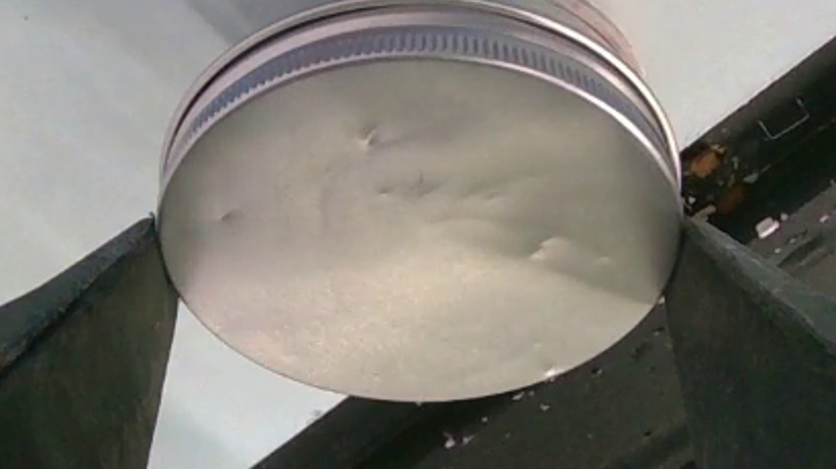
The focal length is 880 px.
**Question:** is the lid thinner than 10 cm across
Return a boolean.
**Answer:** true

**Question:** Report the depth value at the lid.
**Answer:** Maybe 12.8 cm.

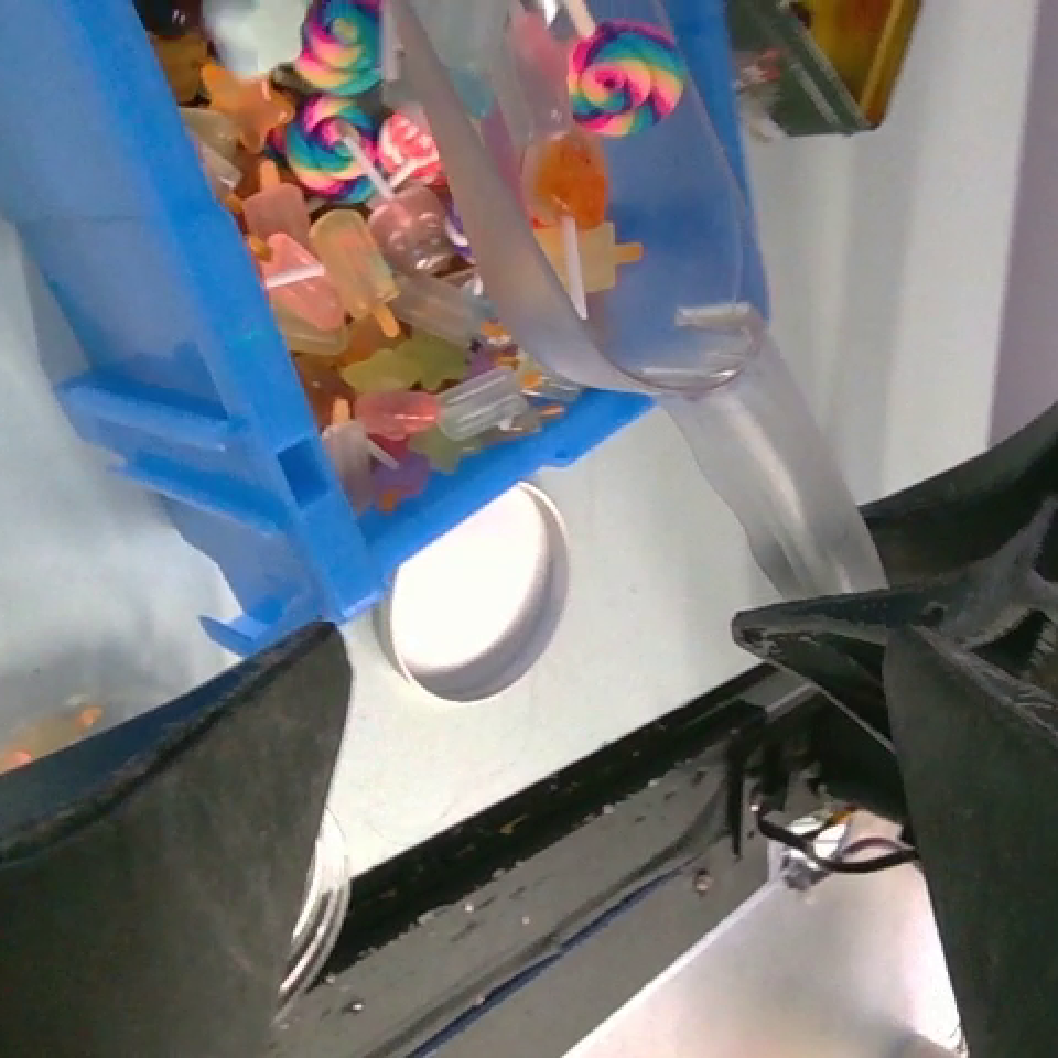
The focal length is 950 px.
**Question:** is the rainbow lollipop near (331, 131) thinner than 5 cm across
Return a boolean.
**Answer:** true

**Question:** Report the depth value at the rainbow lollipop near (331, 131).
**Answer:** Maybe 22.9 cm.

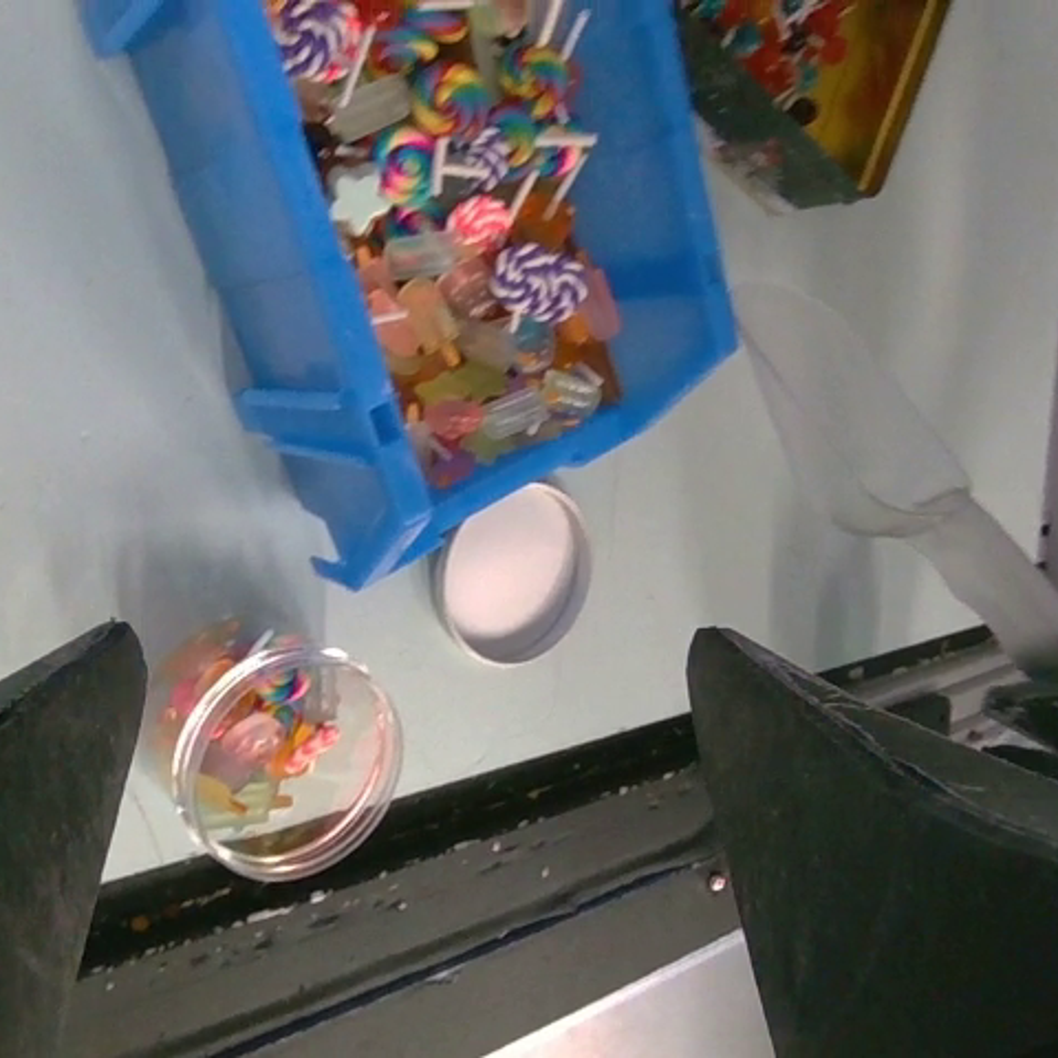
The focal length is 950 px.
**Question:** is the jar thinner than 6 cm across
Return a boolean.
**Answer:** false

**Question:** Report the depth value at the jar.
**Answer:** Maybe 35.6 cm.

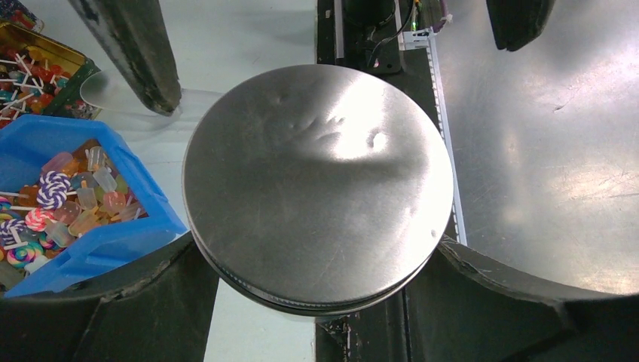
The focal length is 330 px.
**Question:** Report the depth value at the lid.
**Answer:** Maybe 9.6 cm.

